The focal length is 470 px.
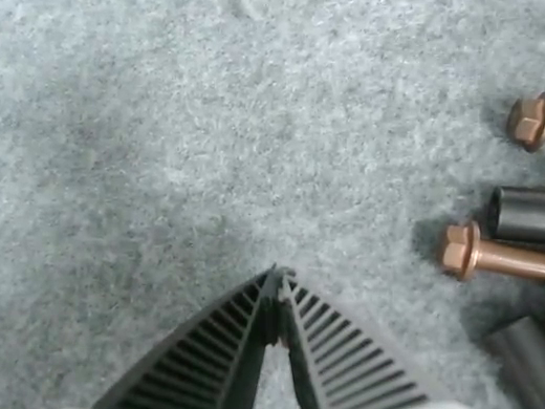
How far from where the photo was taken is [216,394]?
87mm

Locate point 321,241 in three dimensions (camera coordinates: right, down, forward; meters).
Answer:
(0.018, 0.014, 0.175)

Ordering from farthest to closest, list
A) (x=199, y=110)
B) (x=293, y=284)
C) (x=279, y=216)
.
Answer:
(x=199, y=110), (x=279, y=216), (x=293, y=284)

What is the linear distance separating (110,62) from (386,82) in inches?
4.87

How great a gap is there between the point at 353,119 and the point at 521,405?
11.6 cm

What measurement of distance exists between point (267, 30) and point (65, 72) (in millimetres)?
95

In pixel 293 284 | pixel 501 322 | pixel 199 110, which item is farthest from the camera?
pixel 199 110

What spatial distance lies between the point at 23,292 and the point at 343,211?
129 mm

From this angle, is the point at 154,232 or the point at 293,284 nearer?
the point at 293,284

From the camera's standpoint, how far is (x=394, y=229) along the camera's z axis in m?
0.171

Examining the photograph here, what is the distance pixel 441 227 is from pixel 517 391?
0.058 m

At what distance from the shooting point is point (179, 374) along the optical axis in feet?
0.297

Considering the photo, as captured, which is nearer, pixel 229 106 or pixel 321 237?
pixel 321 237

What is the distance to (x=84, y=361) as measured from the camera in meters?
0.177

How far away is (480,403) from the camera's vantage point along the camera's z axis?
0.148m

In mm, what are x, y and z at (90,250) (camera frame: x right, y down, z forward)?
(-72, 18, 191)

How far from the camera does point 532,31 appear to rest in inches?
7.31

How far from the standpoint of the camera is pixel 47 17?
237 mm

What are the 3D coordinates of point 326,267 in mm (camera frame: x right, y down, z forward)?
(20, 23, 171)

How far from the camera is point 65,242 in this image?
195 mm

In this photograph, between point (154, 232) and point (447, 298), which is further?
point (154, 232)

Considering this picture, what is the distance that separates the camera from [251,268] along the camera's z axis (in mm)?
176

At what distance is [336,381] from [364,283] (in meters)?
0.083
